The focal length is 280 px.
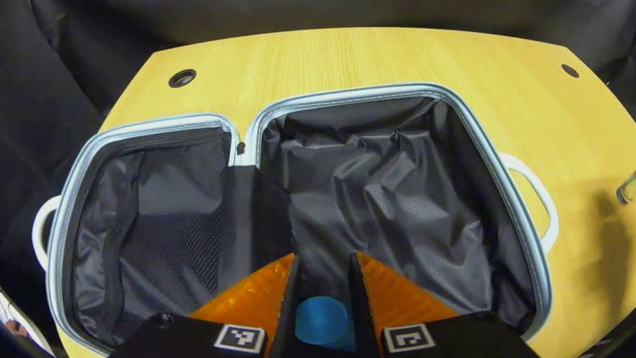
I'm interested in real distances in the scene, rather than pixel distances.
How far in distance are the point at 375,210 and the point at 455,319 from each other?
177 mm

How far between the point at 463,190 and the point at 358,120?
0.448 feet

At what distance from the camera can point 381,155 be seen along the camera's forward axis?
0.28 m

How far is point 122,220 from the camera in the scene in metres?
0.22

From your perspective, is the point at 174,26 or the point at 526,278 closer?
the point at 526,278

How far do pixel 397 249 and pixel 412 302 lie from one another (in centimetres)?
13.7

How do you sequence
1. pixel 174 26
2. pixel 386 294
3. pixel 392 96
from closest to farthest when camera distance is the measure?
pixel 386 294, pixel 392 96, pixel 174 26

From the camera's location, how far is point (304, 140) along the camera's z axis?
28.5 centimetres

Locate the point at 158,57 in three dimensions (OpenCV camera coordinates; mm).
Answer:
(-349, -278, 446)

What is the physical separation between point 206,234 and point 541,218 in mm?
355

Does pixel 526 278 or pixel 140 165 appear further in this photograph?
pixel 140 165

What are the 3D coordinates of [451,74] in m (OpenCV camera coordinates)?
(0.216, -0.185, 0.364)

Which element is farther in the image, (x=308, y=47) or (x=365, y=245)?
(x=308, y=47)

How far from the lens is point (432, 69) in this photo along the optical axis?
1.223 feet

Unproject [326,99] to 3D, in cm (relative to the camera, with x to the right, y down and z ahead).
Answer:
(0.8, -8.8, 25.2)

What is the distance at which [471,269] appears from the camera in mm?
204

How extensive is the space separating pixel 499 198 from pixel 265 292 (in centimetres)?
20.0

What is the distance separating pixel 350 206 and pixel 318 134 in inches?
3.72

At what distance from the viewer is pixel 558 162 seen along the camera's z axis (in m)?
0.26

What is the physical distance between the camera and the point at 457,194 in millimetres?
243

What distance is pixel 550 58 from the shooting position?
0.39 metres

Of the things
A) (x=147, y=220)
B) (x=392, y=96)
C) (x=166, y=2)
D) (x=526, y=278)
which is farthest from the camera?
(x=166, y=2)

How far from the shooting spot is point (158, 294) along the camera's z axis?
0.18m
